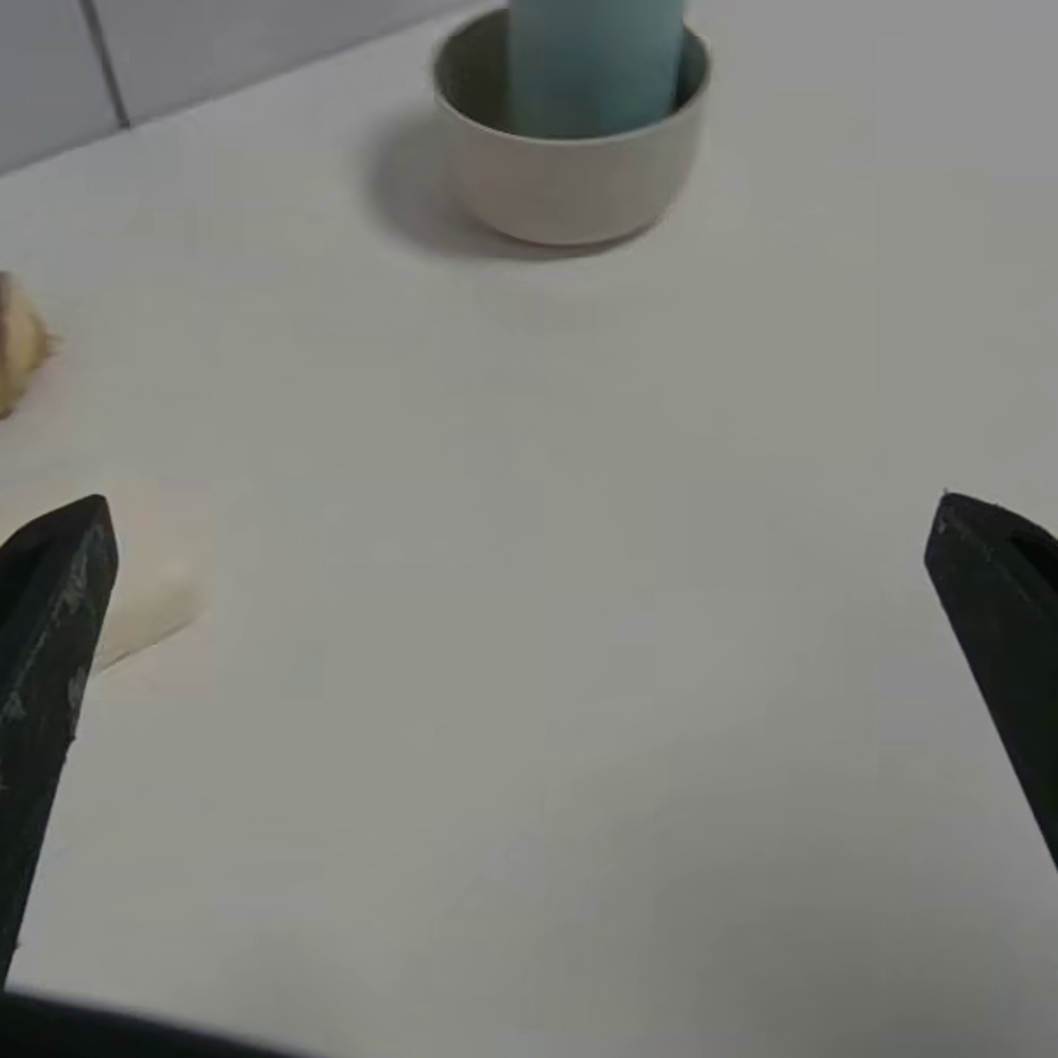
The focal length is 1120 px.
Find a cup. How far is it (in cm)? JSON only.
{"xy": [592, 14], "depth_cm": 40.6}
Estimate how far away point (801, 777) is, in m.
0.310
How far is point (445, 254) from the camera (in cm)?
45.8
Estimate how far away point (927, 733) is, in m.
0.315
